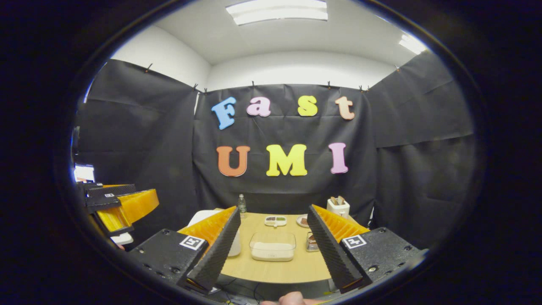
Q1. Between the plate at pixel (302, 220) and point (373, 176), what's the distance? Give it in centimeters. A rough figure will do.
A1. Just about 87 cm.

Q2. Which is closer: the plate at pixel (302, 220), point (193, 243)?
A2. Point (193, 243), by the look of it.

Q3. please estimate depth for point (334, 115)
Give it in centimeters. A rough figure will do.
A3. Looks like 124 cm.

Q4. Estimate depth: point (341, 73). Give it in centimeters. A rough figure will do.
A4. Roughly 142 cm from the viewpoint.

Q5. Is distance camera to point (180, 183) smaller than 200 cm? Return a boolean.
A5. True

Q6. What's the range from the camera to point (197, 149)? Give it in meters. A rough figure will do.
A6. 1.15 m.

